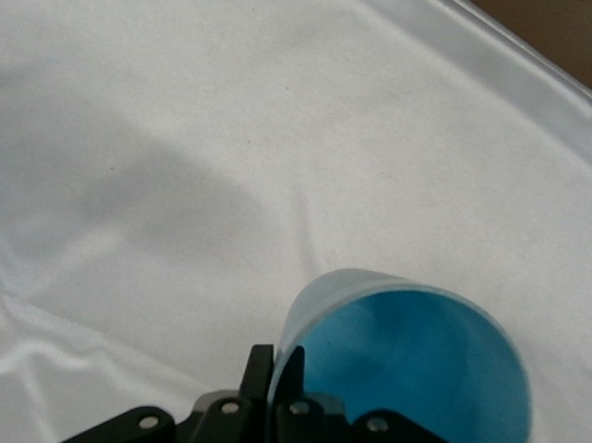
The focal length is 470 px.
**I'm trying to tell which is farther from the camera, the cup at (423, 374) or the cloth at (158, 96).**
The cloth

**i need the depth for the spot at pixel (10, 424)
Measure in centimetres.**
Roughly 36.9 cm

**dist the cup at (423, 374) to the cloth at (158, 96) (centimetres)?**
Roughly 26.0 cm

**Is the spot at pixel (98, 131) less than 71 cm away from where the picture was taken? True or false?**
True

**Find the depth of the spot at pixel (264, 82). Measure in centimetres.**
Roughly 34.0 cm

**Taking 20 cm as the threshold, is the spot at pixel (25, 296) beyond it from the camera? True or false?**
True

